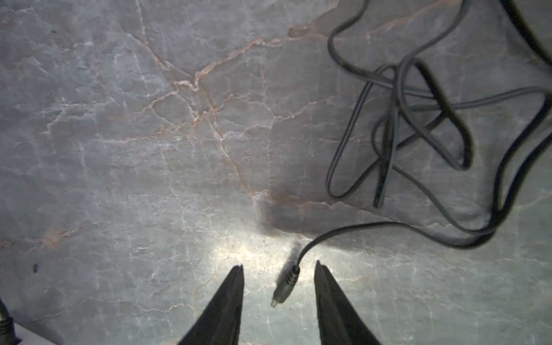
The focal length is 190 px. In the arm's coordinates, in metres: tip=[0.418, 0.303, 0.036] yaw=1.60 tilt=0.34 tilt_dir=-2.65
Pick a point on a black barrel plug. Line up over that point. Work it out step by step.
Black barrel plug: pixel (284, 287)
Going straight down, the gripper lands at: (282, 250)
Gap right in the image ~ 0.001 m
Gap up in the image ~ -0.021 m
Image right, in the arm's axes = (cos(yaw), sin(yaw)) = (cos(1.60), sin(1.60)) = (-0.029, 1.000)
Image up, in the arm's axes = (-sin(yaw), cos(yaw)) = (-1.000, -0.029)
Move = gap right * image right + gap up * image up = 0.001 * (-0.029, 1.000) + (-0.021) * (-1.000, -0.029) = (0.021, 0.002) m
Target = tip + move = (0.418, 0.303) + (0.021, 0.002) = (0.439, 0.305) m
Distance to move = sqrt(0.021**2 + 0.002**2) = 0.021 m
Lined up already (within 0.02 m)? 0.021 >= 0.02, so no
